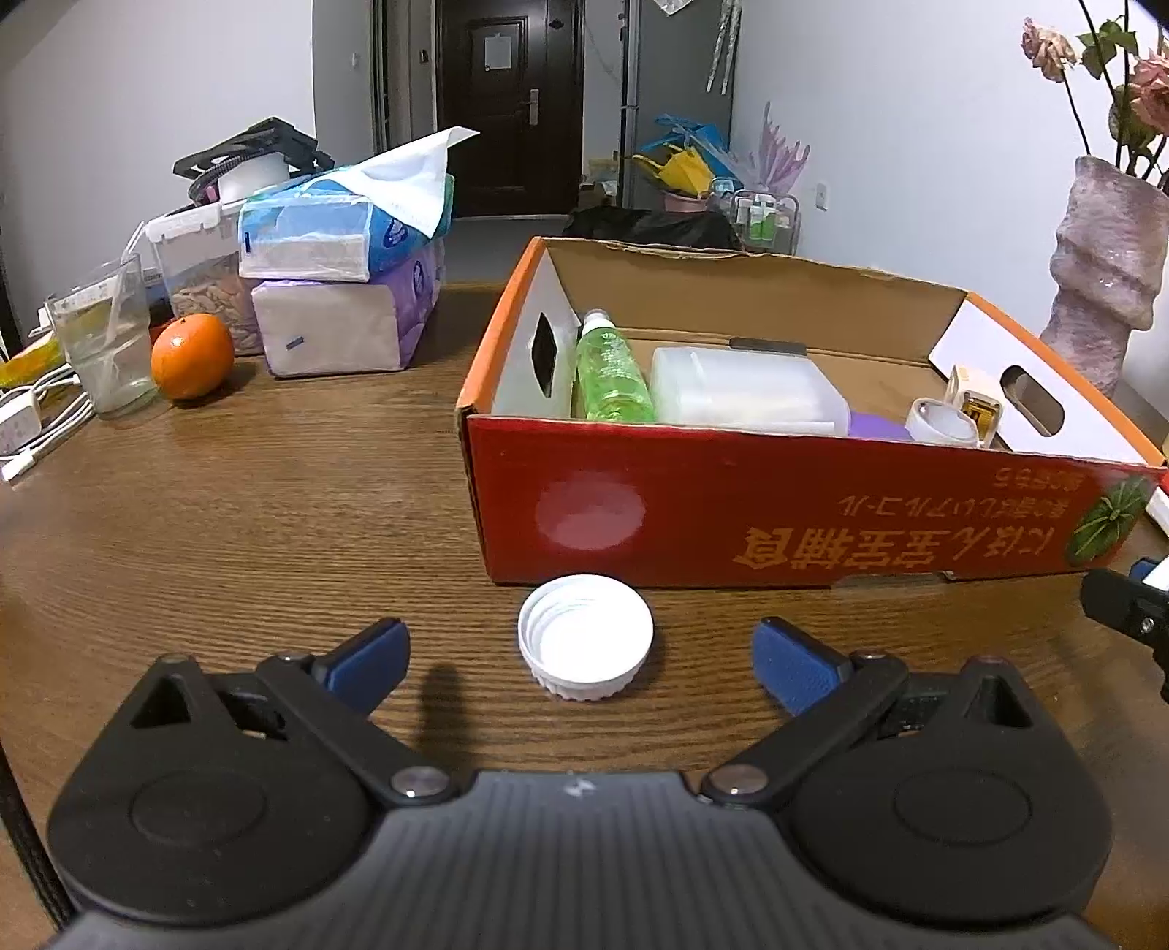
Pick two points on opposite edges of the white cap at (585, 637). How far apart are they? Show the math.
Physical size ~ 4.1 cm
Edges: (517, 637), (653, 637)
Size in the image = 653 - 517 = 136 px
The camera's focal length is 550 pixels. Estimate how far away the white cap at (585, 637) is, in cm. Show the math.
Depth = focal length * physical size / size in the image = 550 * 4.1 / 136 = 16.6 cm
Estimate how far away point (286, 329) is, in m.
0.301
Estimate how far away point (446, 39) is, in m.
3.156
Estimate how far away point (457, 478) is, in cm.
24.6
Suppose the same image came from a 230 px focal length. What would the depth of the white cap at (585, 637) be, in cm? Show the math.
Depth = focal length * physical size / size in the image = 230 * 4.1 / 136 = 6.9 cm
